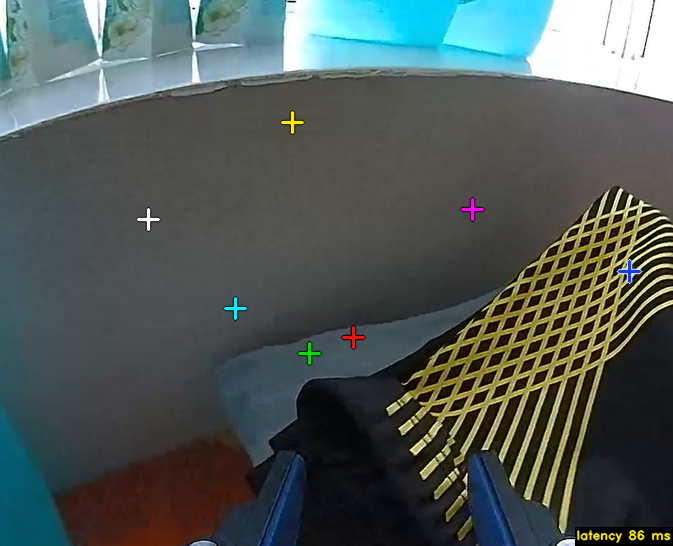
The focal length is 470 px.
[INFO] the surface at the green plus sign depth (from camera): 217 mm
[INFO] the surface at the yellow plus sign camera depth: 205 mm
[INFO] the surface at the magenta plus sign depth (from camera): 286 mm
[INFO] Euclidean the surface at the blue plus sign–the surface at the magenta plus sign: 105 mm
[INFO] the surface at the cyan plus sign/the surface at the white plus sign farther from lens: The surface at the cyan plus sign
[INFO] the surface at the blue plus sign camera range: 223 mm
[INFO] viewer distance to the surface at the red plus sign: 224 mm
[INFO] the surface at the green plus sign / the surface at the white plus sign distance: 97 mm
